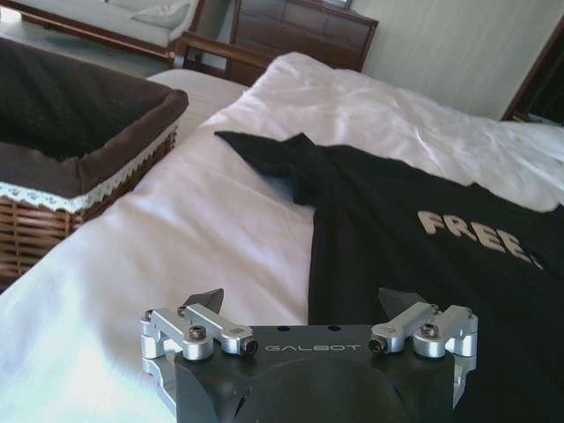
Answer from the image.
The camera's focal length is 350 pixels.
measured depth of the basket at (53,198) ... 12 inches
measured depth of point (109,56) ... 112 inches
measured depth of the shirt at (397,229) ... 16 inches
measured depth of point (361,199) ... 18 inches
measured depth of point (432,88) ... 126 inches
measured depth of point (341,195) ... 18 inches
